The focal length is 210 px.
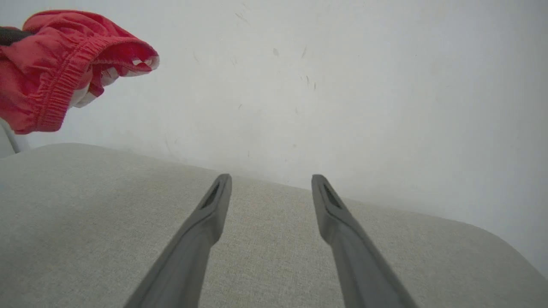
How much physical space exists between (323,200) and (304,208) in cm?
27.8

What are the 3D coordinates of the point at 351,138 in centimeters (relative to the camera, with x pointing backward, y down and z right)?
(-49.6, -7.4, 17.9)

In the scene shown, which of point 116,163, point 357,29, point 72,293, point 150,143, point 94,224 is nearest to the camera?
point 72,293

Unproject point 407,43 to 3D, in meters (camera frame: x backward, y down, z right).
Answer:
(-0.395, -0.242, 0.253)

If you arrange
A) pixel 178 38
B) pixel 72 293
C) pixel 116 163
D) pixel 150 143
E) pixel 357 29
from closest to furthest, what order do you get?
pixel 72 293 < pixel 357 29 < pixel 116 163 < pixel 178 38 < pixel 150 143

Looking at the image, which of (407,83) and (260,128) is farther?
(260,128)

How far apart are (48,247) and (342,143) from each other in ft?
1.747

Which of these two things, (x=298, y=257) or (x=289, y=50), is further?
(x=289, y=50)

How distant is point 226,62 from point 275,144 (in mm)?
230

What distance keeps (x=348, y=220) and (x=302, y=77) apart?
45.2cm

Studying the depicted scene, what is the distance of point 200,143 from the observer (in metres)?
0.616

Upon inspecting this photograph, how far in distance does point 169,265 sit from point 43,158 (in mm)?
603

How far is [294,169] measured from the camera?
570 mm

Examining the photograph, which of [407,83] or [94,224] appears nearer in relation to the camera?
[94,224]

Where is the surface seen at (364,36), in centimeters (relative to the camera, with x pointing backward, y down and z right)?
(-40.9, -26.2, 17.6)

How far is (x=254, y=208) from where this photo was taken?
0.345 m

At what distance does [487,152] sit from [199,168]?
24.73 inches

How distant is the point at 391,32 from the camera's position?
395mm

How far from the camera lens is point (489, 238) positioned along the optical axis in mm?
352

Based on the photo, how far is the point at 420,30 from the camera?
15.00 inches

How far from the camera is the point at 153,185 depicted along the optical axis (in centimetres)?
37.7

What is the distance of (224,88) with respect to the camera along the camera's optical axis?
52.8 centimetres

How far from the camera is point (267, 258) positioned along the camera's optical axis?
0.256 meters
